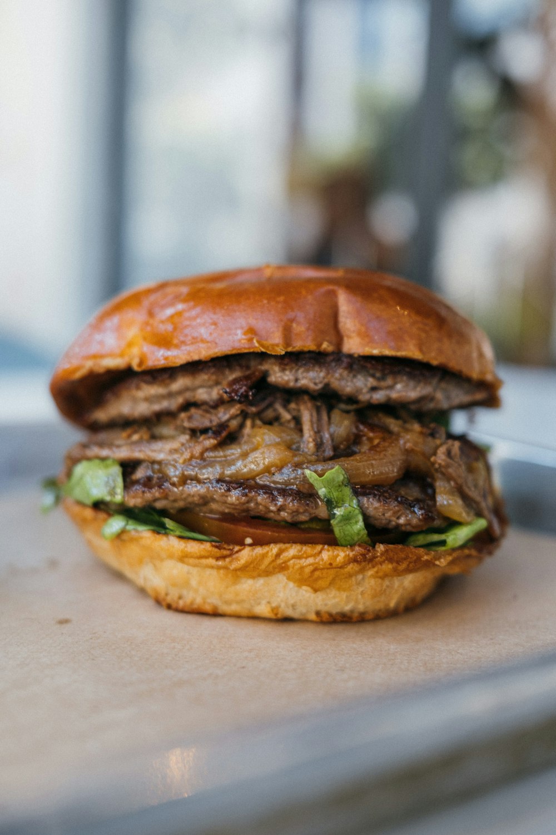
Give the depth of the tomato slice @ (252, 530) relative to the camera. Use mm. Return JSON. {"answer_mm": 299}
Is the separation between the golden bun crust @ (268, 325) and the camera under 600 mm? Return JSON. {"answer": true}
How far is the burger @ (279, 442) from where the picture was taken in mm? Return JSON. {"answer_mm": 303}
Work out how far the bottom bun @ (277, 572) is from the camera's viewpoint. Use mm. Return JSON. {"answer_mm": 297}
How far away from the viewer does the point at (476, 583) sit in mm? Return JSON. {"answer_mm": 333}
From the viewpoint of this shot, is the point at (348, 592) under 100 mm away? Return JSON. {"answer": false}
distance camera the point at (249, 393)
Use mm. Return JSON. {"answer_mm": 305}
